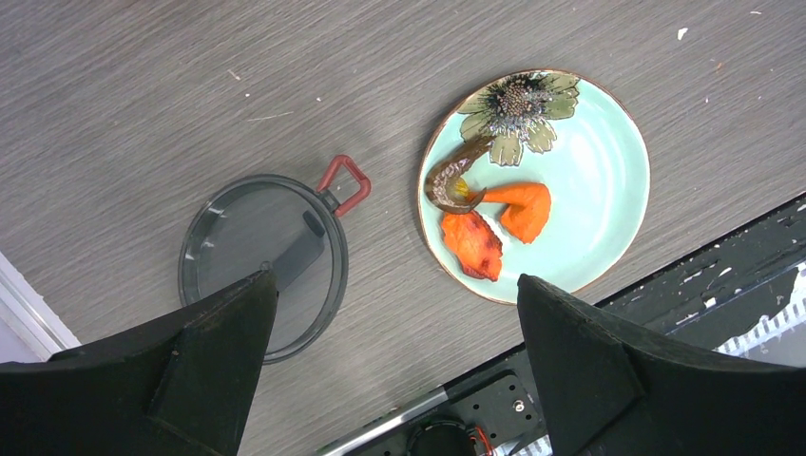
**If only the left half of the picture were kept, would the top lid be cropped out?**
No.

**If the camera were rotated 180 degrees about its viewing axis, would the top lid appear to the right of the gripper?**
Yes.

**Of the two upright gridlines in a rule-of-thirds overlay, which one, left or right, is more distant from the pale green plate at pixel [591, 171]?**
Left.

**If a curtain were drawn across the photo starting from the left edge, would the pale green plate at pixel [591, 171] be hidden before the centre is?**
No.

